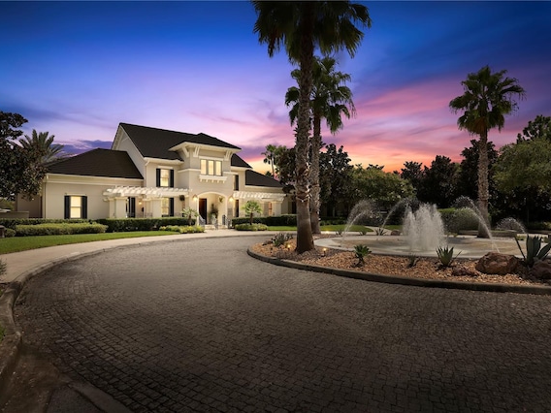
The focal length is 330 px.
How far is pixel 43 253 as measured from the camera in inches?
537

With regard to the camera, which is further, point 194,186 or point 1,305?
point 194,186

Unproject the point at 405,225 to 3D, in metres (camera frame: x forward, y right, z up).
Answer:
(21.16, 8.15, -1.19)

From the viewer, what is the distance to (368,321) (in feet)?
19.1

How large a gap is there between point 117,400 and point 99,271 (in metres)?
7.93

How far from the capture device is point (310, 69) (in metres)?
13.4

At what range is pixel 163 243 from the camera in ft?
64.1

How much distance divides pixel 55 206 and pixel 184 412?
31.4 m

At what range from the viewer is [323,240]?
17.1 m

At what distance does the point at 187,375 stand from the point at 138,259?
1030 centimetres

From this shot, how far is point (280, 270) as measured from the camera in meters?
10.8

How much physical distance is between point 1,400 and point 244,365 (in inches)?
100.0

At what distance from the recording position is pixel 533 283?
812 cm

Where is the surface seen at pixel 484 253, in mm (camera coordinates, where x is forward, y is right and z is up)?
(11782, 7301, -1645)

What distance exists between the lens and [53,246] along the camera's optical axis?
1620cm

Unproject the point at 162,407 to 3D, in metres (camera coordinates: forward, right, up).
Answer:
(3.30, -1.12, -2.00)

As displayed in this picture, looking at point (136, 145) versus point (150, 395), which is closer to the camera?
point (150, 395)

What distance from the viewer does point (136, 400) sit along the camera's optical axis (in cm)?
343

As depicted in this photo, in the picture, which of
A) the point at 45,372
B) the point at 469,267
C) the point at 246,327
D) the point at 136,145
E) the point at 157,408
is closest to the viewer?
the point at 157,408

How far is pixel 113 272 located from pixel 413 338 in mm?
8778

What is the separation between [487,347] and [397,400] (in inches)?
85.1

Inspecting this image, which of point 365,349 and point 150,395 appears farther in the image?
point 365,349

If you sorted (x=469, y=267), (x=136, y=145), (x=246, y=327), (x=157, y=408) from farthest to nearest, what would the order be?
(x=136, y=145), (x=469, y=267), (x=246, y=327), (x=157, y=408)
